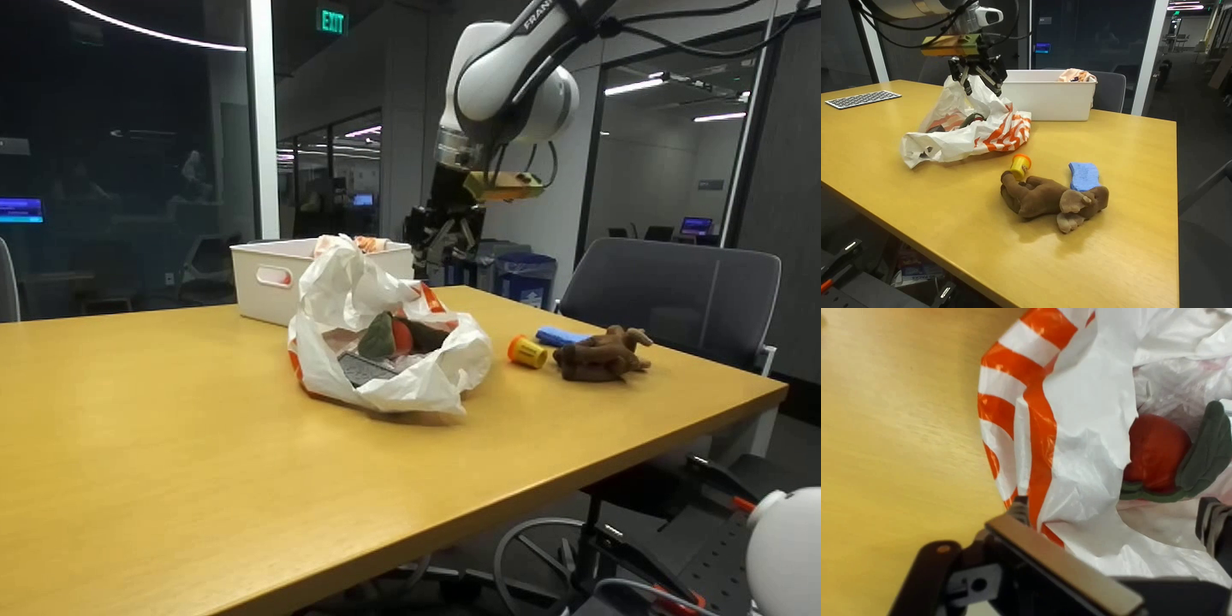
Q: What's the camera's distance to the point at (987,579), in centimetres?
A: I'd say 11.1 cm.
Q: Judge whether the turnip plush toy seen at (1156,450) lies more than 10 cm away from the camera.
A: Yes.
Q: Can you tell how far the point at (1162,345) is from the camera, in centimetres?
A: I'd say 24.5 cm.
Q: please estimate depth for the point at (951,459)
In centimetres, please.
A: Approximately 36.7 cm.
